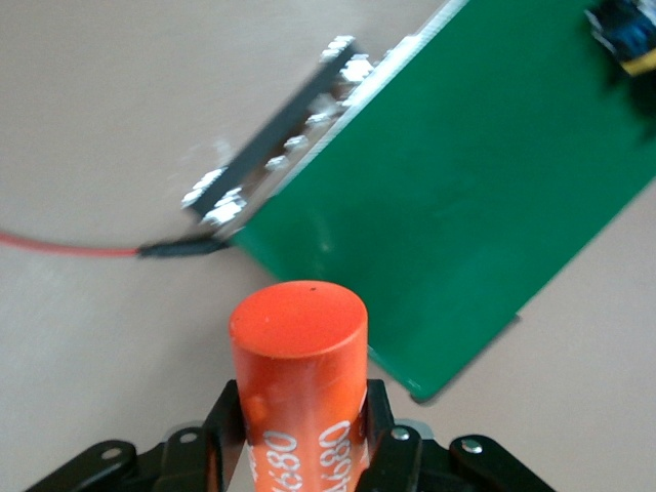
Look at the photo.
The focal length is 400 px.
1. Quick one: depth of the spot at [208, 104]? Answer in centimetres.
The depth is 23.9 cm.
2. Is the camera more than 11 cm away from the spot at [625, 194]? Answer yes or no.
Yes.
3. Estimate the camera's range to the spot at [362, 324]. Answer in centimetres.
It's roughly 12.8 cm from the lens.
